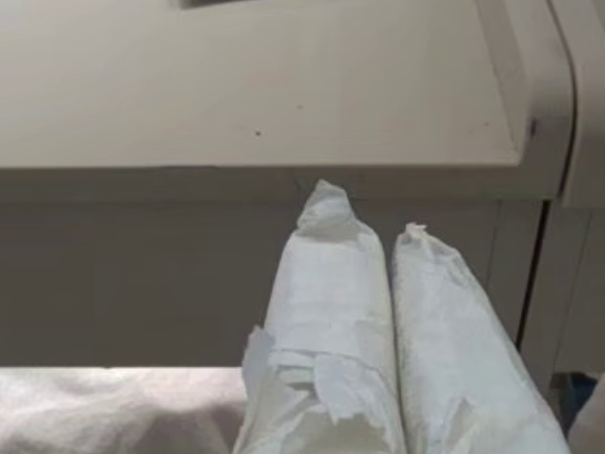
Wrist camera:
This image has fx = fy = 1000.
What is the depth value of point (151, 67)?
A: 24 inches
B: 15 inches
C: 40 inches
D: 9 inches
B
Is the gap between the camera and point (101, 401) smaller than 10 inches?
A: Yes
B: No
B
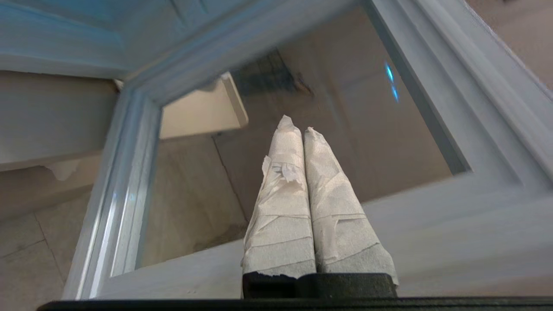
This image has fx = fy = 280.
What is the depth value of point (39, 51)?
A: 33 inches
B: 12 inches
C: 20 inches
B
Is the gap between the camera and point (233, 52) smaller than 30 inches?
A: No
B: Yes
B
